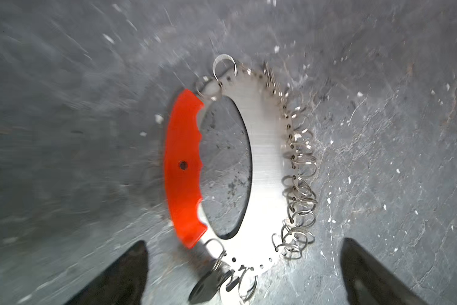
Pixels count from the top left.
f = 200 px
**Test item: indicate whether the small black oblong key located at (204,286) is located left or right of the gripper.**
left

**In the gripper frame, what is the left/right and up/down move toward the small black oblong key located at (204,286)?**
1.2 inches to the left / 3.1 inches down

